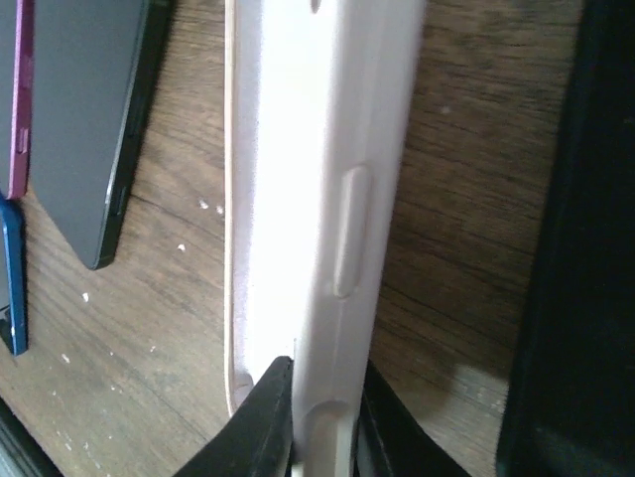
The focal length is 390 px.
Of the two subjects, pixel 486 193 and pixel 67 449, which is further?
pixel 67 449

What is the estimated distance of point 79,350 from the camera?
0.24m

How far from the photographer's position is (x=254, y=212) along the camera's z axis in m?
0.12

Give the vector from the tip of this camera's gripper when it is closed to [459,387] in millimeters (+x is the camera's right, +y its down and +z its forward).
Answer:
(35, 4, 4)

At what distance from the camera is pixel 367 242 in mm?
50

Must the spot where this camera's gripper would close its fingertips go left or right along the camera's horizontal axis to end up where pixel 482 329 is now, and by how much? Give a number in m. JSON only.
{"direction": "right", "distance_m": 0.038}

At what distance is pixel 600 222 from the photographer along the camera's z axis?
68 millimetres

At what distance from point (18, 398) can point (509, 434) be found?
1.458ft

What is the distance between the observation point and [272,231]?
0.365ft

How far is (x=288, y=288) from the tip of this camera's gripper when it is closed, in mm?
28

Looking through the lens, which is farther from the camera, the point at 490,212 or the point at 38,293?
the point at 38,293

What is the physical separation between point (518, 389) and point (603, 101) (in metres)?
0.06

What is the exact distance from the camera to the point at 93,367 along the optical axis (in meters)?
0.24

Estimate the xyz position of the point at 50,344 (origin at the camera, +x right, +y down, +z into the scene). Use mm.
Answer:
(-191, 76, 276)

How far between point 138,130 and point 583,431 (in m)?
0.16

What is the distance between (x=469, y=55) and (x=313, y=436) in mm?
78

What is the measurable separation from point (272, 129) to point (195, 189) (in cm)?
4.9

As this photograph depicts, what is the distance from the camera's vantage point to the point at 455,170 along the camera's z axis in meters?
0.09

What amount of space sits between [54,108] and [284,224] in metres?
0.14

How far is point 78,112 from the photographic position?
0.16 m

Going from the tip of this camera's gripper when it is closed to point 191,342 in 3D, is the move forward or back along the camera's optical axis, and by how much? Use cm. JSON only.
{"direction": "forward", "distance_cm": 7.1}

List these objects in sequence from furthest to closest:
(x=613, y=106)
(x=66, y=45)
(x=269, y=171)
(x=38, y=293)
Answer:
1. (x=38, y=293)
2. (x=66, y=45)
3. (x=269, y=171)
4. (x=613, y=106)

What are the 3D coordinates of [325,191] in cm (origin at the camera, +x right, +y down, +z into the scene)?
(0.1, -0.6, 4.6)

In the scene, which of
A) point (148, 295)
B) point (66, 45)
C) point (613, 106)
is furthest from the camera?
point (148, 295)

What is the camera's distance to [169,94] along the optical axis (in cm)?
13.5

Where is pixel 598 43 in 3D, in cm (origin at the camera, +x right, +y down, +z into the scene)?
(4.7, -3.2, 6.4)

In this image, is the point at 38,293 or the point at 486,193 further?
the point at 38,293
